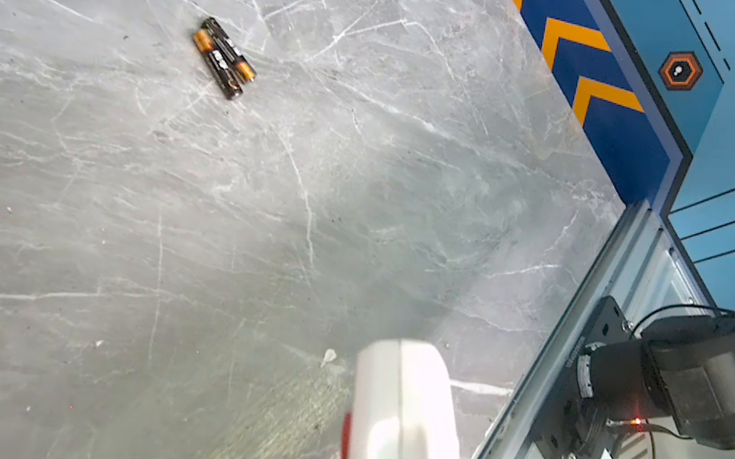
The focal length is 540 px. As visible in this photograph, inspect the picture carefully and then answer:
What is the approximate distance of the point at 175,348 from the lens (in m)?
0.284

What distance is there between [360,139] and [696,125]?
466 millimetres

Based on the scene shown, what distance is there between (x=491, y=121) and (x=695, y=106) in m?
0.290

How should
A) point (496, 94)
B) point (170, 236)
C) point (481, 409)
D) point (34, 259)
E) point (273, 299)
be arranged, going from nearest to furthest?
point (34, 259) < point (170, 236) < point (273, 299) < point (481, 409) < point (496, 94)

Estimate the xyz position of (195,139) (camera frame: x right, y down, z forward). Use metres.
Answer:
(-0.101, -0.050, 0.327)

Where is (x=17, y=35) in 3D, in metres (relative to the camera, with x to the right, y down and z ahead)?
(-0.176, -0.092, 0.284)

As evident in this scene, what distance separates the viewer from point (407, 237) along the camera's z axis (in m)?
0.408

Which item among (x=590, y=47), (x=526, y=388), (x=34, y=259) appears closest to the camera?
(x=34, y=259)

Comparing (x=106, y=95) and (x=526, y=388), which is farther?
(x=526, y=388)

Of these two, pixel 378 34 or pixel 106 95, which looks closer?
pixel 106 95

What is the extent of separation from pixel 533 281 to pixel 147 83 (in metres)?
0.350

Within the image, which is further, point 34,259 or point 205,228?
point 205,228

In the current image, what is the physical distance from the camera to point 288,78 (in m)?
0.384

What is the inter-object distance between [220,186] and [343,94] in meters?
0.131

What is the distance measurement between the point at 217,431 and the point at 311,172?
16.3 cm

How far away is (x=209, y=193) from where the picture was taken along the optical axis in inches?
12.65

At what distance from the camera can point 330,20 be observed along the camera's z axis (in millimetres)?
429

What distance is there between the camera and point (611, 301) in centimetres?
53.8

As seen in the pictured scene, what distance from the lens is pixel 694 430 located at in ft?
1.285

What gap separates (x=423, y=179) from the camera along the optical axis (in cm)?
43.9

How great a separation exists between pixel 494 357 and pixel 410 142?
0.176m

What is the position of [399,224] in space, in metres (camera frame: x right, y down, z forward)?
(0.025, -0.004, 0.407)

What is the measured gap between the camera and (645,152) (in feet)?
2.217
